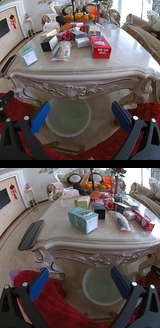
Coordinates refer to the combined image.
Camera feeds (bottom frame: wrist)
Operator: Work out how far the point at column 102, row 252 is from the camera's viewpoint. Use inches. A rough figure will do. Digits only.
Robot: 10
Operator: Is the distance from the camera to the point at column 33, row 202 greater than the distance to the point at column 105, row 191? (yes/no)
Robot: Yes
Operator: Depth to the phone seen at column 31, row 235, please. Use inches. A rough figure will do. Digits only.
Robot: 9
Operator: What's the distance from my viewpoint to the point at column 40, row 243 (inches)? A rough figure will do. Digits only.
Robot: 9
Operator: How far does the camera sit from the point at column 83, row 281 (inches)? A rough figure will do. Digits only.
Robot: 14
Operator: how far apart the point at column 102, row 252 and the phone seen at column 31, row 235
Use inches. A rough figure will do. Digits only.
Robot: 10
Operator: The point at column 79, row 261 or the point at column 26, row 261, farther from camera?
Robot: point at column 26, row 261
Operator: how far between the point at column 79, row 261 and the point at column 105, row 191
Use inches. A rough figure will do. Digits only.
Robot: 28
